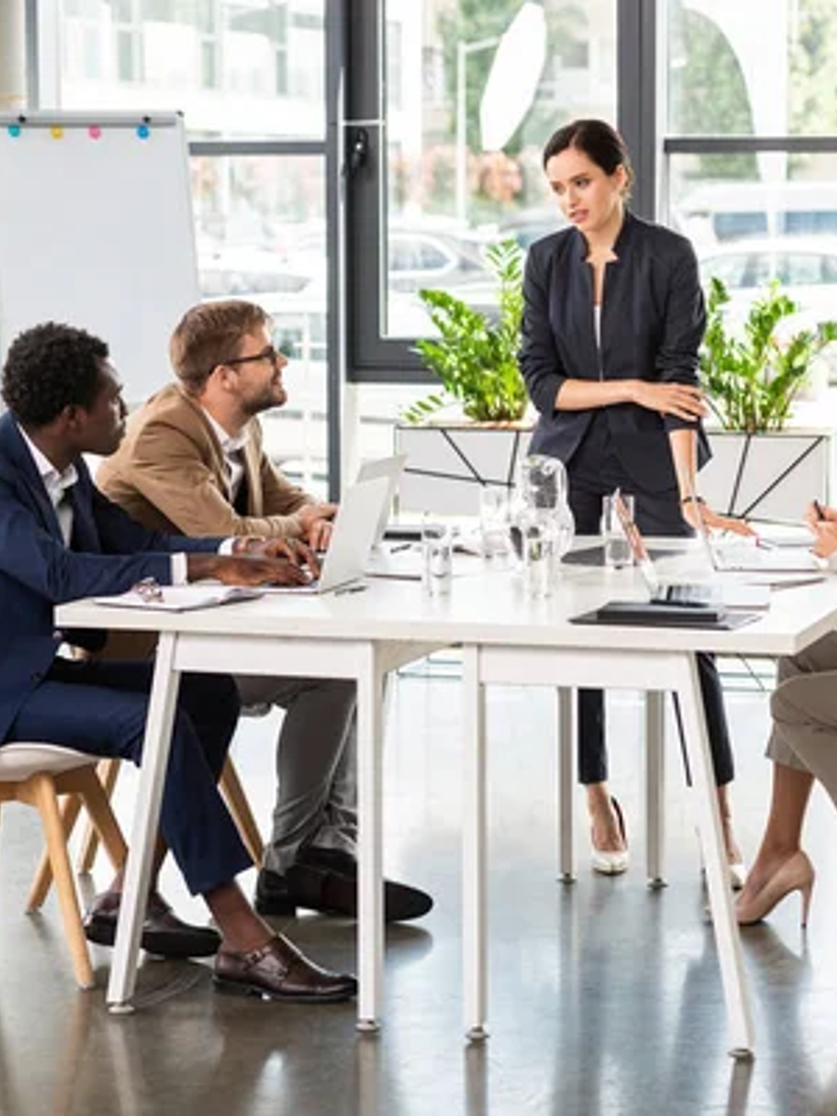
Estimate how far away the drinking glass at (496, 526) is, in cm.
510.5
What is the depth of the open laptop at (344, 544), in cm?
465.2
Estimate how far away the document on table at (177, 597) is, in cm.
453.5
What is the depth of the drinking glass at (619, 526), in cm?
498.0
